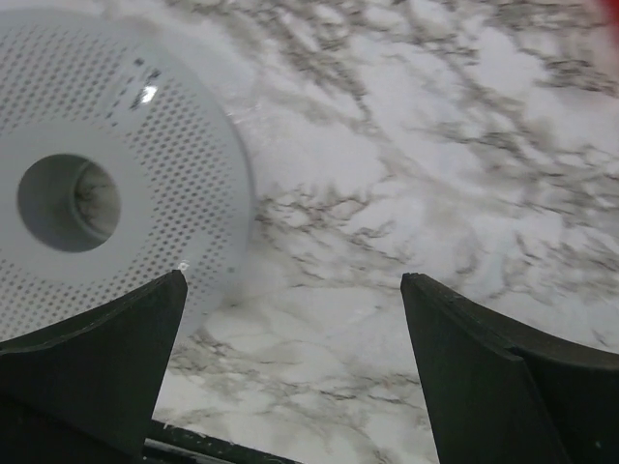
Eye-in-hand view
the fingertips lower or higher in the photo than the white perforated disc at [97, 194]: lower
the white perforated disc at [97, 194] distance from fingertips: 19.8 cm
